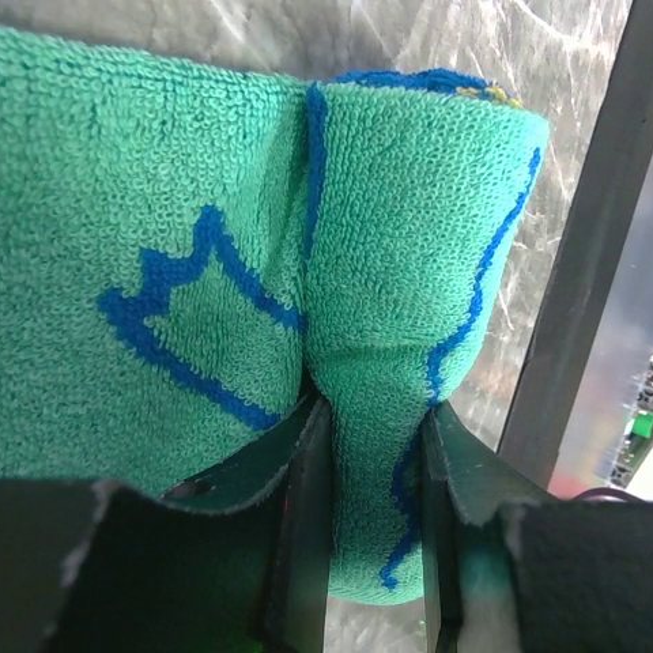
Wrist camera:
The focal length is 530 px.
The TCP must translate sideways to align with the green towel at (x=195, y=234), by 0.03 metres to the left.
